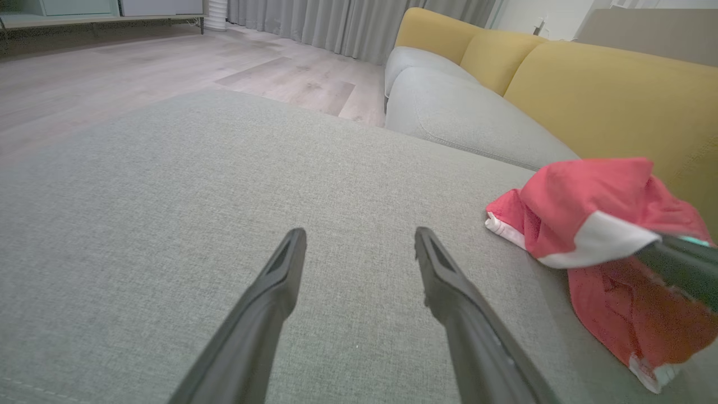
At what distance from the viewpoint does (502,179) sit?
15.25 inches

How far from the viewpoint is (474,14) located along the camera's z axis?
3017 millimetres

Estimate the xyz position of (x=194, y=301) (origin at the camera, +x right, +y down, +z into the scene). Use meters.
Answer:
(-0.103, 0.055, 0.169)

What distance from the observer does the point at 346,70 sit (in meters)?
2.632

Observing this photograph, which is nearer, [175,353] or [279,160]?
[175,353]

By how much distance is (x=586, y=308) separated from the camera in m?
0.214

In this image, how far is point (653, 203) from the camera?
0.205 meters

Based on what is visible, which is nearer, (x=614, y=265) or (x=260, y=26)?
(x=614, y=265)

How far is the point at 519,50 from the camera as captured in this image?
147.2 cm

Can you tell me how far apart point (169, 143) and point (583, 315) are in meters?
0.417

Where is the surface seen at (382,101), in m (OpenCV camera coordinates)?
(0.184, -0.867, 2.096)

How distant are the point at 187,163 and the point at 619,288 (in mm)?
391

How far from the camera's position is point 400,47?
2.369 meters

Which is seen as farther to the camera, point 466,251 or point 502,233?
point 502,233

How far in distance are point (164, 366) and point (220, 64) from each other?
215.9cm

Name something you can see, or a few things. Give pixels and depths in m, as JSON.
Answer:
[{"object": "yellow backrest", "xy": [606, 90], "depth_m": 0.829}, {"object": "garment", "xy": [594, 208], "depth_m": 0.187}]

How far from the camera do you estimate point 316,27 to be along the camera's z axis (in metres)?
3.286

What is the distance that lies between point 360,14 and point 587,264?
3.803 m
